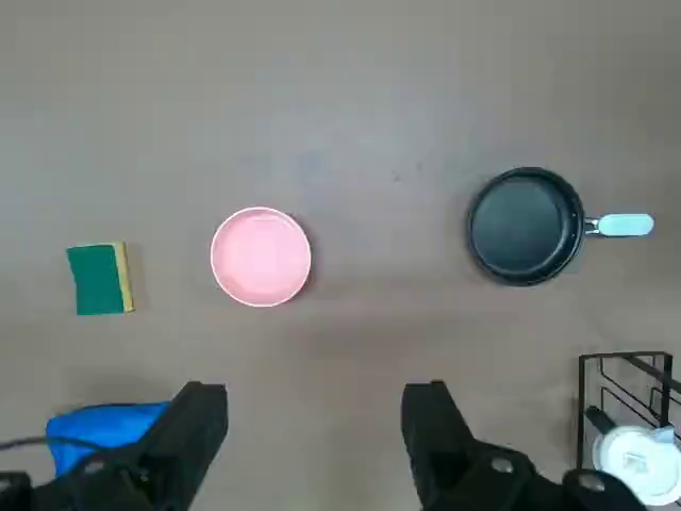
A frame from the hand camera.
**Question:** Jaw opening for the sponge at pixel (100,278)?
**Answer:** 7.3 cm

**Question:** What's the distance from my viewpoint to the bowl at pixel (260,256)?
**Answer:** 58.6 cm

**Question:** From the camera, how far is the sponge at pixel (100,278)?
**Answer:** 58.5 cm

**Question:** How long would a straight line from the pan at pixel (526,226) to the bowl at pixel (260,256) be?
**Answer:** 38.3 cm

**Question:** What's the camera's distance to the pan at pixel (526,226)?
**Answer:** 58.9 cm

